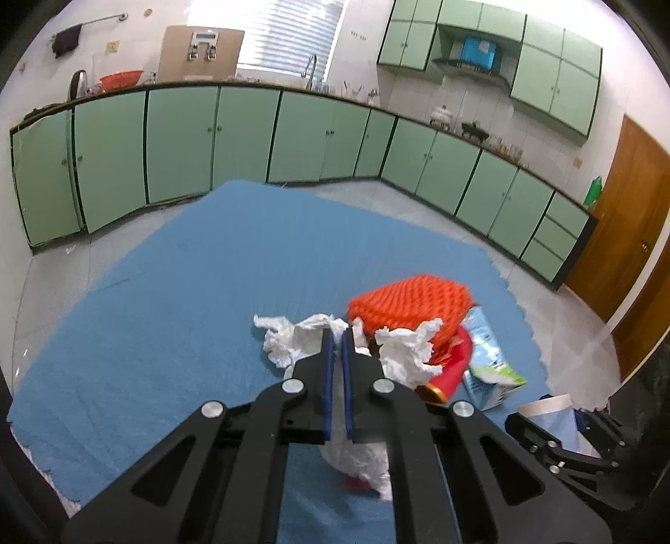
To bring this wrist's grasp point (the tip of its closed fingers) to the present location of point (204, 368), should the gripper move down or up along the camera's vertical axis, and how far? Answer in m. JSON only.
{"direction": "down", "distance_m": 0.041}

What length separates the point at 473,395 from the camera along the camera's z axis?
207 millimetres

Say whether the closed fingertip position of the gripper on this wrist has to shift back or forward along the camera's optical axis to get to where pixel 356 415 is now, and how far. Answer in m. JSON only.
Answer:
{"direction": "back", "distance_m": 0.060}

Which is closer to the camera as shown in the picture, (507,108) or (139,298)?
(139,298)

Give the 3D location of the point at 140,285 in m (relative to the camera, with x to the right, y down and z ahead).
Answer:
(-0.217, 0.012, 0.222)

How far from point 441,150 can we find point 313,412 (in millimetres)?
2444

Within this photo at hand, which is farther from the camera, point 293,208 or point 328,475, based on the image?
point 293,208

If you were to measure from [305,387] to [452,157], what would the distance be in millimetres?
2393

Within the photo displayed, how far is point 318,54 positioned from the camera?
171.0 cm

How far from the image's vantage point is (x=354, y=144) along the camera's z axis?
205.4 centimetres

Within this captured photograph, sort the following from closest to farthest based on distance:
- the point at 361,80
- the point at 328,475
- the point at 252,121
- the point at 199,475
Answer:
1. the point at 199,475
2. the point at 328,475
3. the point at 252,121
4. the point at 361,80

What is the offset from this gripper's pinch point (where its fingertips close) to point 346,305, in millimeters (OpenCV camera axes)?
(9, -2, 143)

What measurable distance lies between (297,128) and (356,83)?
4.136ft

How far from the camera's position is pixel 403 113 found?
2.595 meters

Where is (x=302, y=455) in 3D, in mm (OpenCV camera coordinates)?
(-25, 125, 145)

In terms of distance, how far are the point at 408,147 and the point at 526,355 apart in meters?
2.416

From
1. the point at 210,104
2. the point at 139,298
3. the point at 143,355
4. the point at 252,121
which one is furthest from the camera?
the point at 252,121

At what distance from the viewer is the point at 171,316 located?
0.677 feet

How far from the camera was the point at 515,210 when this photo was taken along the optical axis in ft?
5.573

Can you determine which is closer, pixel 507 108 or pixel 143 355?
pixel 143 355

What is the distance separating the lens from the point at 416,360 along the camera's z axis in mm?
114

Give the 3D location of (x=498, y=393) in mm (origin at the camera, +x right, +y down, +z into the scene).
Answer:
(148, 110, 186)

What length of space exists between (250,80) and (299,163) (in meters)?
0.761

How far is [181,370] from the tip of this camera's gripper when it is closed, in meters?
0.139

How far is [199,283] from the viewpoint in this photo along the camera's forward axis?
249 millimetres

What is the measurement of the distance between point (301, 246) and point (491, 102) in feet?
9.204

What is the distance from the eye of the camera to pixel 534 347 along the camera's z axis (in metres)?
0.273
